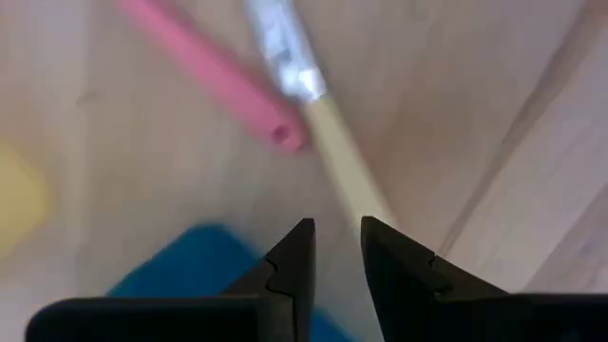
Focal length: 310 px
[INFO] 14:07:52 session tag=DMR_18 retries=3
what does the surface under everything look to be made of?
It looks like wood.
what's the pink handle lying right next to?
a cream-handled tool with a silvery metal part
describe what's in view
A blurry view past black gripper fingers of a pink handle, a cream-handled tool with a metal part, and blue and yellow items on a wooden surface.
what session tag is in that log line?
The session tag is DMR_18.
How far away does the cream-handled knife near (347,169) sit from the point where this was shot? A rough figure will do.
I'd estimate 14 centimeters.
